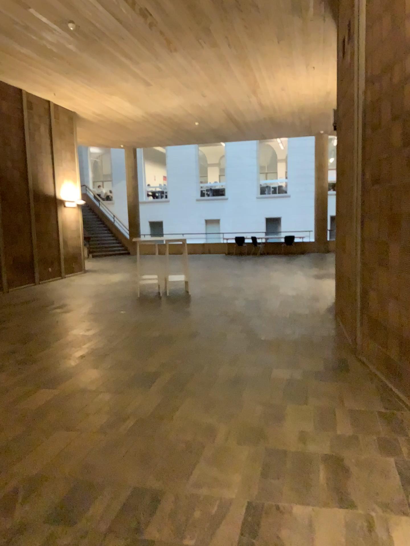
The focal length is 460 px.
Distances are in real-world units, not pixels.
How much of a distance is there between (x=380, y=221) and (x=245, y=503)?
280 cm

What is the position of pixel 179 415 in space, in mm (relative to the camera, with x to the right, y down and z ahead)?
(-210, 1148, 3625)

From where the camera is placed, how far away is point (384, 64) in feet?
12.7

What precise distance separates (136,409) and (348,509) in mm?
1890

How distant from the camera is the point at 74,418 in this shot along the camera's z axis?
144 inches

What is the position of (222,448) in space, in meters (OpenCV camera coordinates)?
(0.11, 1.20, 3.11)

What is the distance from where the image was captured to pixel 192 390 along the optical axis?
4.15 m

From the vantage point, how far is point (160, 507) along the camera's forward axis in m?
2.49

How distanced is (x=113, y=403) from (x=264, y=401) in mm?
1295

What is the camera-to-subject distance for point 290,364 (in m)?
4.80

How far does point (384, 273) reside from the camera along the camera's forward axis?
4.13 metres

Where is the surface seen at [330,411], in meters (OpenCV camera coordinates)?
(1.00, 1.12, 3.64)

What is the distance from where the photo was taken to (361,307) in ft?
15.7

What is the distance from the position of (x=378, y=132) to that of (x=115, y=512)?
144 inches

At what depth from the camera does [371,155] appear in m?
4.24

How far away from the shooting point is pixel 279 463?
9.53 ft

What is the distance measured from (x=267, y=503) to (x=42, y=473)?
4.63ft
